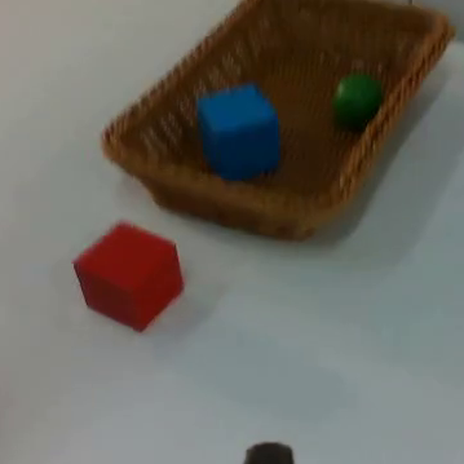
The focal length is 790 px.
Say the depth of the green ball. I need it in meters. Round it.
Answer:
0.63 m
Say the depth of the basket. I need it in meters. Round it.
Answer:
0.74 m
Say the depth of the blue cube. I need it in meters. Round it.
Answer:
0.57 m
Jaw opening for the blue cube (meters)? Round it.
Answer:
0.06 m
